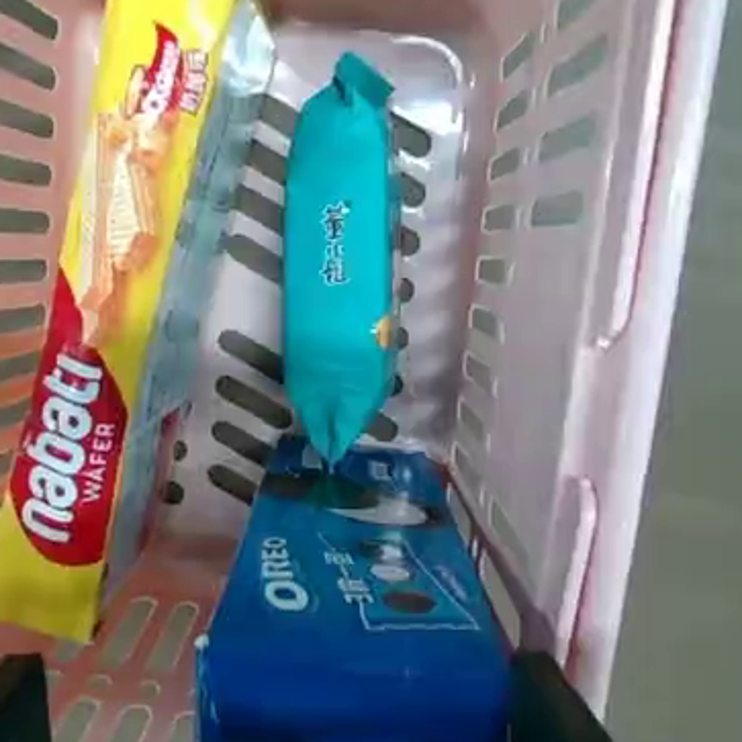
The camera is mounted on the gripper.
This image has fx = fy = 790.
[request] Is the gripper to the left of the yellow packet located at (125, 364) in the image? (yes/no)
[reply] No
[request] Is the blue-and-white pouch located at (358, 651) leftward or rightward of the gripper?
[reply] Right, as far as I can tell.
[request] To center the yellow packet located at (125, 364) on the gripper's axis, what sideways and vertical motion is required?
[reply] You'd move 0.047 meters left and 0.051 meters up.
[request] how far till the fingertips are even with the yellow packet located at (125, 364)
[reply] About 0.067 meters along the axis.
